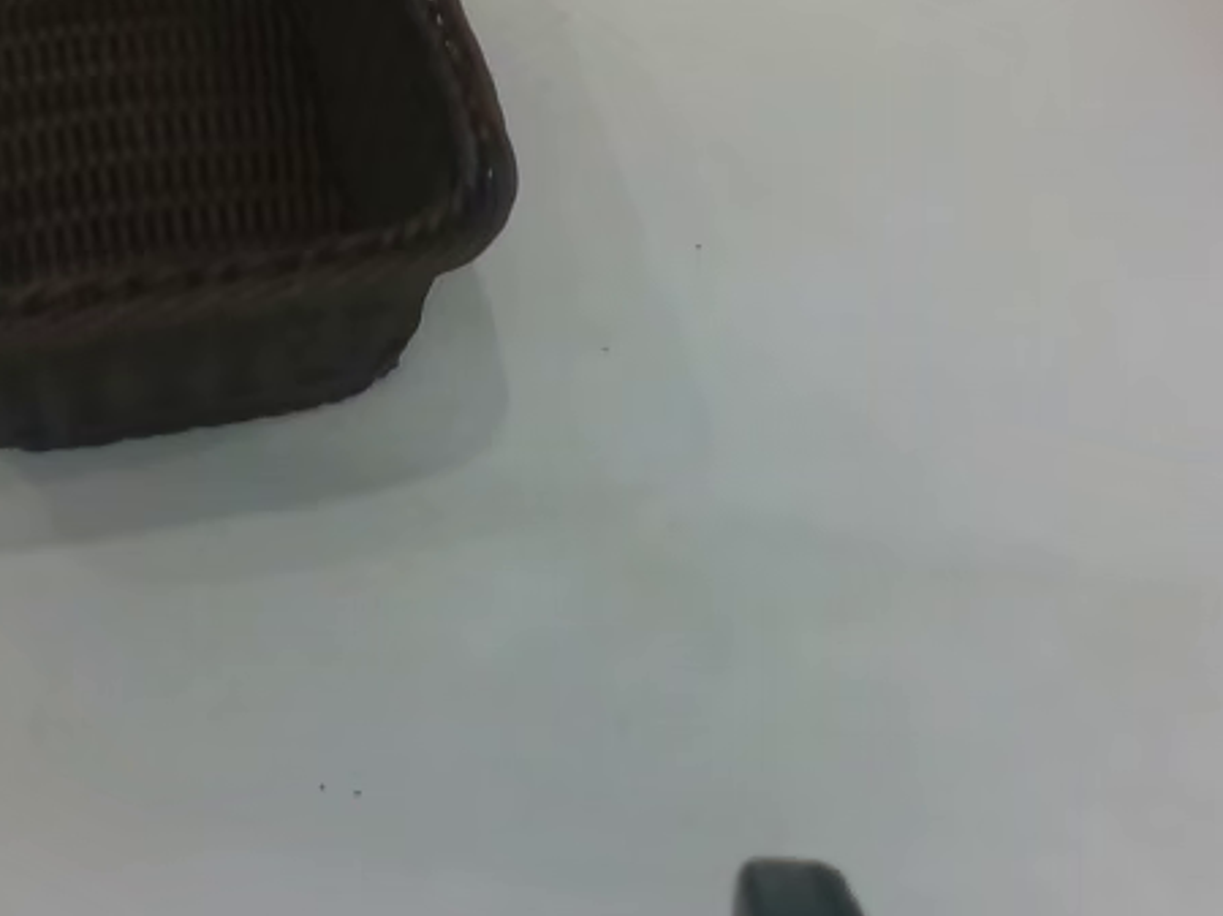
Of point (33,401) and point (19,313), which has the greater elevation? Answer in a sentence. Of point (33,401) and point (19,313), point (19,313) is higher.
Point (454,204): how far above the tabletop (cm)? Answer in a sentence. Measured up from the tabletop, point (454,204) is at 10.7 cm.
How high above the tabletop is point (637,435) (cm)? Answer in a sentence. Point (637,435) is 0.0 cm above the tabletop.
